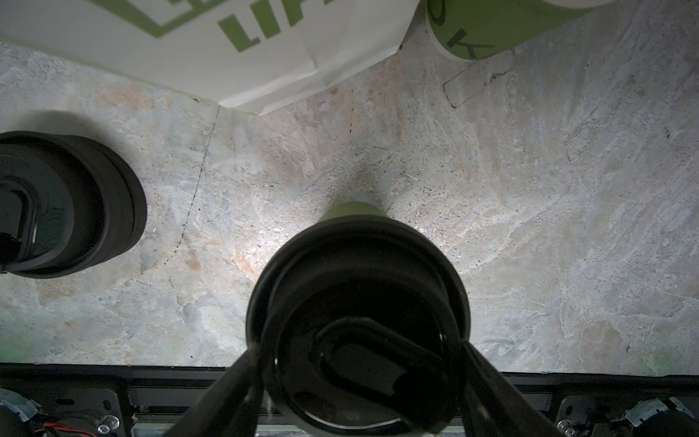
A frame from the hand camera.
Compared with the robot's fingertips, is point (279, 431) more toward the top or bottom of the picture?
bottom
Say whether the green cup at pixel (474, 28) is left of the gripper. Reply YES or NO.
NO
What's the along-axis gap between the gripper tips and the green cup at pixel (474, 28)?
around 3.8in
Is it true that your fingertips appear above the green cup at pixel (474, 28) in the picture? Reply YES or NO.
NO
